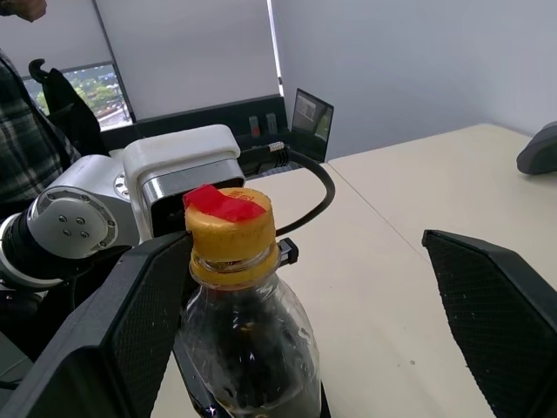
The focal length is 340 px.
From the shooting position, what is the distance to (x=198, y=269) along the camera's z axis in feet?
0.354

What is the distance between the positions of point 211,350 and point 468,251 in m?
0.093

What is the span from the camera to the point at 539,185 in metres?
0.500

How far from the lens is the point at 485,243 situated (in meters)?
0.082

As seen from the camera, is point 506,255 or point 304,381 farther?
point 304,381

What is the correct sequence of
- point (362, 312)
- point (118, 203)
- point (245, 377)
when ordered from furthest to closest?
point (362, 312) → point (118, 203) → point (245, 377)

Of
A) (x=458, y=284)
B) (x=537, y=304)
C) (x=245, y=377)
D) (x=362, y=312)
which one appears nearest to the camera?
(x=537, y=304)

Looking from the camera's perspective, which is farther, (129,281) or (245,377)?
(245,377)

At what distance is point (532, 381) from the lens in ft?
0.200

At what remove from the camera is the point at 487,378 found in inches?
2.91

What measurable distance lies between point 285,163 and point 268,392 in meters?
0.097

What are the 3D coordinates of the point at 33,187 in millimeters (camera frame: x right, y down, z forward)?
(-478, -42, 654)

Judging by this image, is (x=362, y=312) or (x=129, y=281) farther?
(x=362, y=312)

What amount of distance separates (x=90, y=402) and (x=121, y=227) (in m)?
0.186

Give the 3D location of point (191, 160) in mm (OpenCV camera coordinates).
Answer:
(-32, -18, 127)

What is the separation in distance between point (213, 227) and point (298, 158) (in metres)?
0.077

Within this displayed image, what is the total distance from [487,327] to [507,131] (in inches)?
29.76

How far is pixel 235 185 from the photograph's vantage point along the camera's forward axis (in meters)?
0.134

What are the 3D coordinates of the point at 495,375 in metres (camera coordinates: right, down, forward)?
(0.046, 0.035, 0.071)

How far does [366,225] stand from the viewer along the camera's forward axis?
0.483 metres

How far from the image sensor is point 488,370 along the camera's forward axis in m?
0.074

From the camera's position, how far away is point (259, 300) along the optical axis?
120 millimetres
